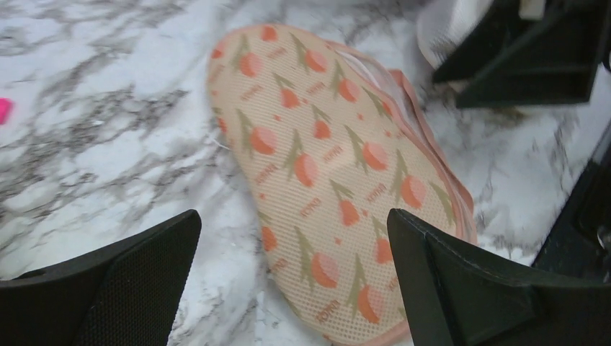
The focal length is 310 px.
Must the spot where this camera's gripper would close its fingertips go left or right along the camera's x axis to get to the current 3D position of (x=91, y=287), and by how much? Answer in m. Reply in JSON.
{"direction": "left", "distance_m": 0.044}

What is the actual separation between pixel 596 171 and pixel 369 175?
310 mm

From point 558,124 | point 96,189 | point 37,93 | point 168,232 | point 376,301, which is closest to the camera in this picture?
point 168,232

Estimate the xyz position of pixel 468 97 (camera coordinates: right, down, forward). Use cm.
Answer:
(11.9, -5.9, 23.1)

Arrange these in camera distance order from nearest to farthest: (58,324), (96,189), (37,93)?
(58,324) → (96,189) → (37,93)

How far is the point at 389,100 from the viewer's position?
31.8cm

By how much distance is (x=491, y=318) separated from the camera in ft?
0.22

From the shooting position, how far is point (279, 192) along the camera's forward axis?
260 mm

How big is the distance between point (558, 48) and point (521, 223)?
0.635 ft

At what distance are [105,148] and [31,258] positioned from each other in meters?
0.10

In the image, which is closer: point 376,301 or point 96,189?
point 376,301

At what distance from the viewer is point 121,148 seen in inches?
11.48

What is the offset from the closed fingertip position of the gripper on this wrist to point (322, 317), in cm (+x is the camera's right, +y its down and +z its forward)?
(1.8, 8.9, 8.9)

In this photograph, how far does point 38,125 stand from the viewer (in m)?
0.29

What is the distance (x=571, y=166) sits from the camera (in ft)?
1.23

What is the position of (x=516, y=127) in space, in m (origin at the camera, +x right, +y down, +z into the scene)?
(0.260, -0.061, 0.386)

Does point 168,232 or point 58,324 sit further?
point 168,232

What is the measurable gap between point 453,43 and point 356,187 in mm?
201

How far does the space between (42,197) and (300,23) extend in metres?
0.33

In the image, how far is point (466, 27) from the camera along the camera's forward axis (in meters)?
0.34

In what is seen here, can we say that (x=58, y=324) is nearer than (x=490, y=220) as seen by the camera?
Yes

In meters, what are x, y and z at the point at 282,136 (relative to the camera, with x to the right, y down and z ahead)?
(-0.022, -0.036, 0.275)

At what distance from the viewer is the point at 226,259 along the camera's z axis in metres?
0.27

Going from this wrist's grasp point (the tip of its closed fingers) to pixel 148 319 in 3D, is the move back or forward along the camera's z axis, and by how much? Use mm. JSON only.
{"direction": "back", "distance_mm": 50}

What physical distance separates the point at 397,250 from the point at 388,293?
0.444 feet

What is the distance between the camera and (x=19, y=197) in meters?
0.26

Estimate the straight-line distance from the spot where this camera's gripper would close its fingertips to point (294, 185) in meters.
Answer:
0.11
